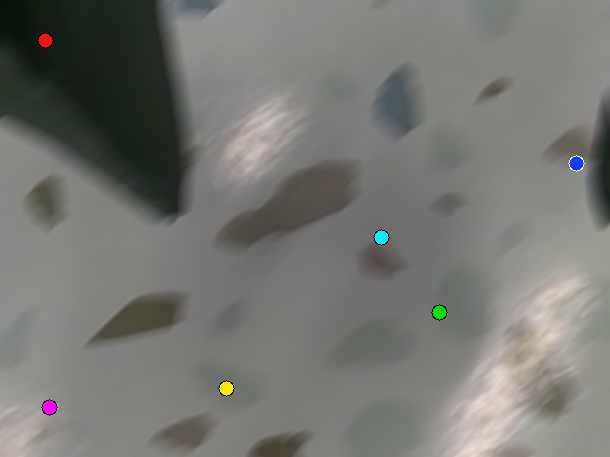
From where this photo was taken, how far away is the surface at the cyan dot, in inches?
7.4 inches
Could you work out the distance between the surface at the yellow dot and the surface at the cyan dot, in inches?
1.8 inches
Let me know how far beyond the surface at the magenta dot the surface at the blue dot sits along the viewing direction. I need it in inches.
1.1 inches
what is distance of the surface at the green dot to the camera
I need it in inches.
7.2 inches
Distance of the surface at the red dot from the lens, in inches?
3.4 inches
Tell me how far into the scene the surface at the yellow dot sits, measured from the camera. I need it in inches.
6.9 inches
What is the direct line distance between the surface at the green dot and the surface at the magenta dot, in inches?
3.1 inches
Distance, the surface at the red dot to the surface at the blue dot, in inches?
5.5 inches
